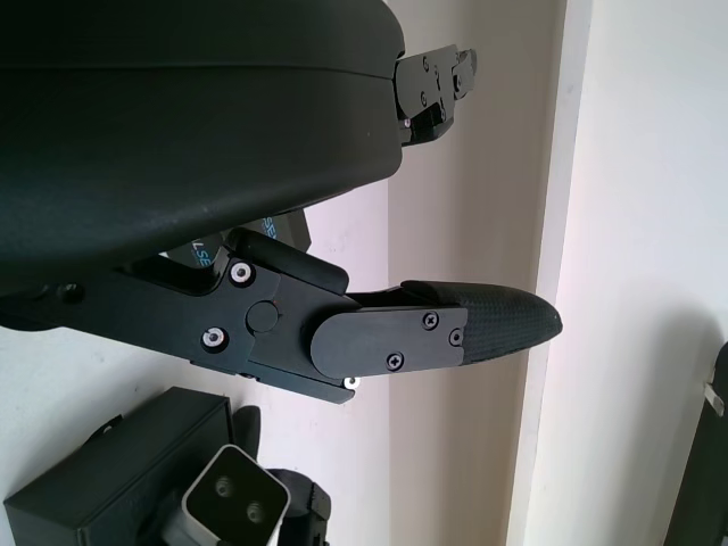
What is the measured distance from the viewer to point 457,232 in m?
0.387

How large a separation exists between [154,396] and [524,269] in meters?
0.296

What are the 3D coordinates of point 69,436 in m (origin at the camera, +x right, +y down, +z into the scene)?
(-0.101, 0.058, 0.152)

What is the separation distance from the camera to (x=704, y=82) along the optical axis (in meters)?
0.300

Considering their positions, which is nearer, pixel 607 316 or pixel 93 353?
pixel 93 353

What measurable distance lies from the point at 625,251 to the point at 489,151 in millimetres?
131

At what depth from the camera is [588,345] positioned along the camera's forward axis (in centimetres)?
37.7

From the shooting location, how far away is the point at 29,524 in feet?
0.434

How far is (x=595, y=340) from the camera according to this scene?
375mm

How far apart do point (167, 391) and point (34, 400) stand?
0.049m

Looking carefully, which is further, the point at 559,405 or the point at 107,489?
the point at 559,405

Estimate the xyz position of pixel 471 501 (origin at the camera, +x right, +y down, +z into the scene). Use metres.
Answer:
(0.118, 0.254, 0.485)

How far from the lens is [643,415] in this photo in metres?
0.391

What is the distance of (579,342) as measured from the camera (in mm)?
377

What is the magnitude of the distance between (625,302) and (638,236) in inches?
2.18

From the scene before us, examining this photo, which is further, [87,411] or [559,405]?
[559,405]

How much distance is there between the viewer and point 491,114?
0.342 meters
